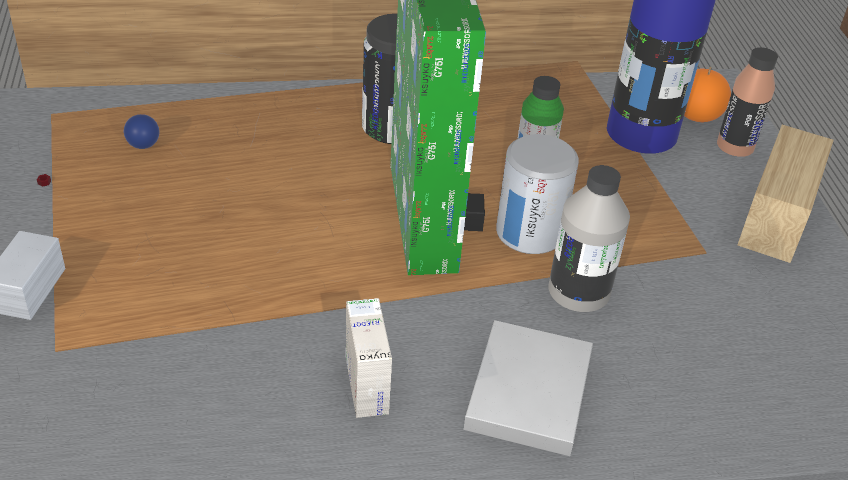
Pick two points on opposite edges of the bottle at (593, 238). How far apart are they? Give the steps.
Real size: about 6.2 cm
Endpoints: (559, 230), (622, 245)
Apparent size = sqrt((622 - 559)^2 + (245 - 230)^2) = 65 px
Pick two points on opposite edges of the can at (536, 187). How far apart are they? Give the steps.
Real size: about 12.5 cm
Endpoints: (524, 252), (546, 135)
Apparent size = sqrt((546 - 524)^2 + (252 - 135)^2) = 119 px
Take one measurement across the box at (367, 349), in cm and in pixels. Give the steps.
Real size: about 10.3 cm
Endpoints: (362, 300), (375, 415)
Apparent size = sqrt((375 - 362)^2 + (415 - 300)^2) = 116 px
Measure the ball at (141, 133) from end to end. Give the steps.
Real size: about 3.8 cm
Endpoints: (141, 114), (141, 148)
Apparent size = 148 - 114 = 34 px
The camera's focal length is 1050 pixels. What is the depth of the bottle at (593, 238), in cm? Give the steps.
Distance = focal length * real size / apparent size = 1050 * 6.2 / 65 = 100.2 cm
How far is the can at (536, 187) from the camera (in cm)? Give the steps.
Distance = focal length * real size / apparent size = 1050 * 12.5 / 119 = 110.3 cm
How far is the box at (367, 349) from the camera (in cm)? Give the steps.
Distance = focal length * real size / apparent size = 1050 * 10.3 / 116 = 93.2 cm
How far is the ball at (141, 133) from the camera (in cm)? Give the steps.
Distance = focal length * real size / apparent size = 1050 * 3.8 / 34 = 117.4 cm
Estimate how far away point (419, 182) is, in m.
1.005
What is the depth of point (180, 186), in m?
1.173
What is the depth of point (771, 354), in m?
1.038
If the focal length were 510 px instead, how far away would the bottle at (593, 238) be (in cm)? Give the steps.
Distance = focal length * real size / apparent size = 510 * 6.2 / 65 = 48.6 cm
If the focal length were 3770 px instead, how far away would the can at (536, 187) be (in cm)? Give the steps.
Distance = focal length * real size / apparent size = 3770 * 12.5 / 119 = 396.0 cm
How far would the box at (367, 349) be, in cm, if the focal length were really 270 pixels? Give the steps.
Distance = focal length * real size / apparent size = 270 * 10.3 / 116 = 24.0 cm
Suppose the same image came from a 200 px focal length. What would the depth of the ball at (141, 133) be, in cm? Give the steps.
Distance = focal length * real size / apparent size = 200 * 3.8 / 34 = 22.4 cm
